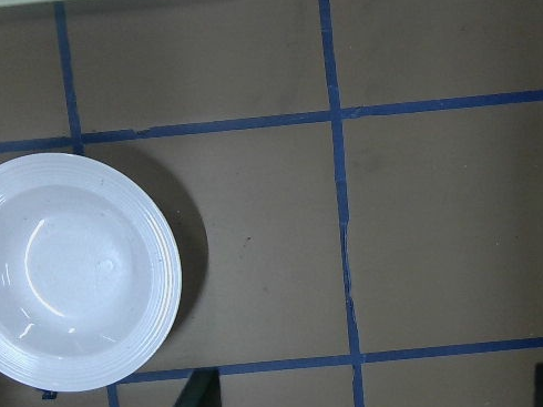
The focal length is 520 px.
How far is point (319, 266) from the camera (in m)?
0.50
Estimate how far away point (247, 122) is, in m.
0.48
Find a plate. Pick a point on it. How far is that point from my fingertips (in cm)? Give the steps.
Where the fingertips would meet: at (373, 377), depth ≈ 16.0 cm
Plate: at (72, 271), depth ≈ 49.3 cm
Forward = object depth - fingertip depth = 49.3 - 16.0 = 33.3 cm
Right of the fingertips ≈ -26.4 cm
Down from the fingertips ≈ 1.8 cm
Straight-line distance = sqrt(forward^2 + right^2 + down^2) = sqrt(33.3^2 + (-26.4)^2 + 1.8^2) = 42.5 cm
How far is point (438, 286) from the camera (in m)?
0.50
